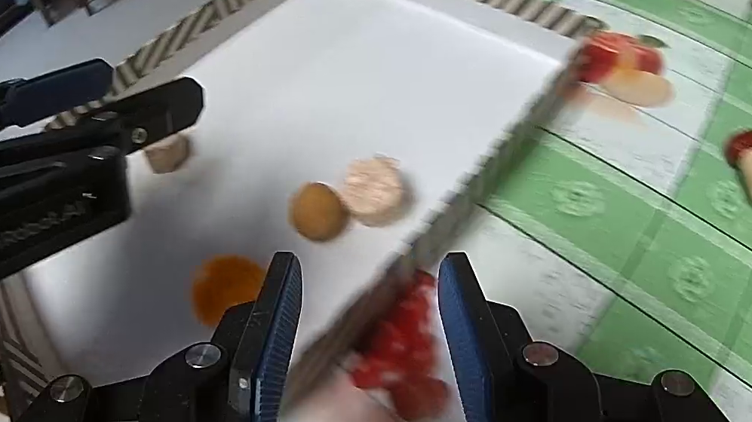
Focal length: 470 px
1. Determine whether the brown fruit @ (318, 214) is wider than 5.6 cm. True or false?
False
